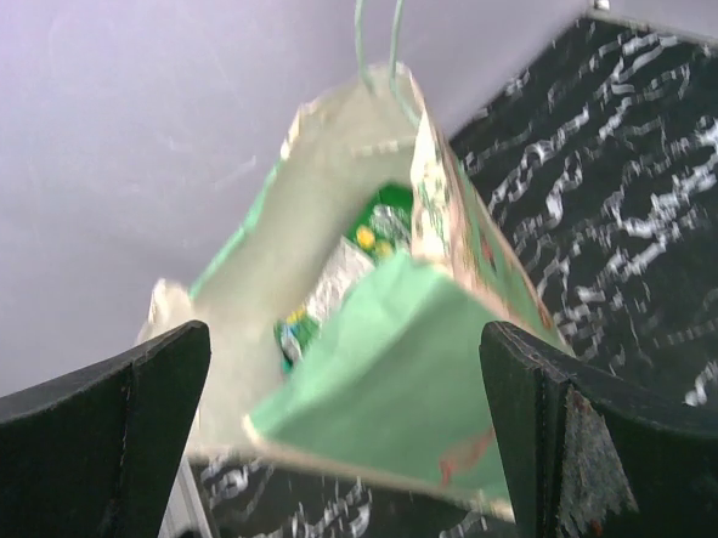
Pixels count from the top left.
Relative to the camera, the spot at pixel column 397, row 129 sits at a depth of 0.290 meters.
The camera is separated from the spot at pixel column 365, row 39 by 0.498 meters.
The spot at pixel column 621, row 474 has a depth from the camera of 0.070 meters.
